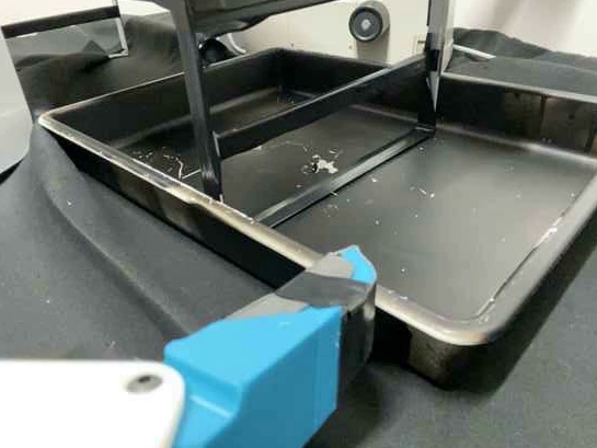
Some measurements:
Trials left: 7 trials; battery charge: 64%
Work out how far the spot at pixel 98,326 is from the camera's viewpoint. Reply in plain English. Looking through the camera, the spot at pixel 98,326 is about 251 mm away.
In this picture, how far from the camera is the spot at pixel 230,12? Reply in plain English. The camera is separated from the spot at pixel 230,12 by 236 mm.
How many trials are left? 7 trials
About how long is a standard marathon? About 42 kilometres
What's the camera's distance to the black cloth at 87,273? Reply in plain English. Along the camera's viewing axis, the black cloth at 87,273 is 283 mm out.
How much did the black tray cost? I can't tell the tray's price from a photo.
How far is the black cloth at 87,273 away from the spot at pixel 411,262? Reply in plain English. Taking depth into account, the black cloth at 87,273 and the spot at pixel 411,262 are 187 mm apart.
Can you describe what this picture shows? A black tray with a dark frame standing in it sits on black fabric, with a blue gripper part wrapped in dark tape in the foreground.
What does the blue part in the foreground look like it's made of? Plastic
